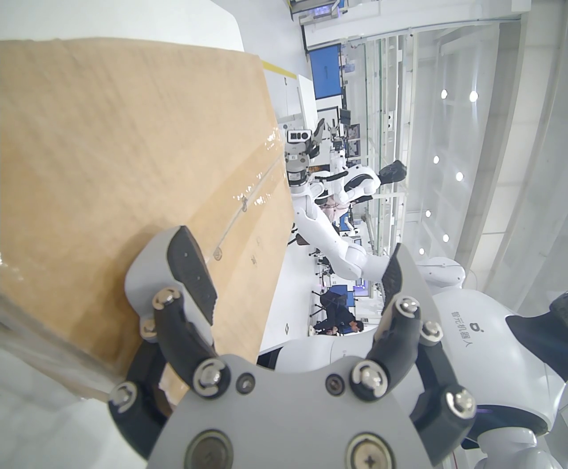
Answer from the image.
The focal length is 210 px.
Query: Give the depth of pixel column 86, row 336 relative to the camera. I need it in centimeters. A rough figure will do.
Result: ~7 centimeters
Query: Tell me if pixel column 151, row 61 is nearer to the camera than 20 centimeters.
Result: yes
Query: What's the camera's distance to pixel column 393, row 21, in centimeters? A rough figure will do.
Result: ~404 centimeters
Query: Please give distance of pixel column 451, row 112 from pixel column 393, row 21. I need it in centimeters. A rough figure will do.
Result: ~244 centimeters
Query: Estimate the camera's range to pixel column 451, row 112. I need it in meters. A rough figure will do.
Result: ~4.89 meters
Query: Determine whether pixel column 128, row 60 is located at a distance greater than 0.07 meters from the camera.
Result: yes
